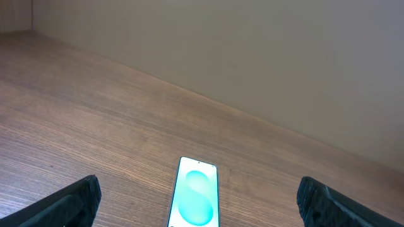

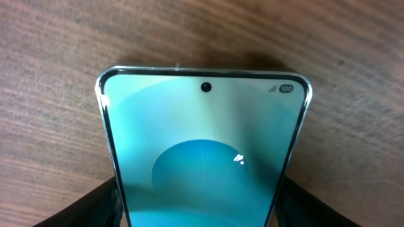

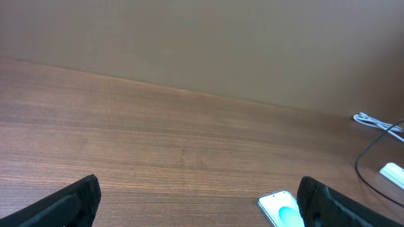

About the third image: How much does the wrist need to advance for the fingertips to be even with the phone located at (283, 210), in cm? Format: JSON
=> {"answer_cm": 14.8}
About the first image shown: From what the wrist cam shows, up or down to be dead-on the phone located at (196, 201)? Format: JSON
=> {"answer": "down"}
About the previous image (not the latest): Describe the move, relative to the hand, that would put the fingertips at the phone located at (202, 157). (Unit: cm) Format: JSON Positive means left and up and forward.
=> {"left_cm": -0.1, "up_cm": 2.3, "forward_cm": -0.8}
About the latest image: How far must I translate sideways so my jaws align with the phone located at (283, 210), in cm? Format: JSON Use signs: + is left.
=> {"left_cm": -12.8}
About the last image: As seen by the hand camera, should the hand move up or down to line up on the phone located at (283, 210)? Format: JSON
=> {"answer": "down"}
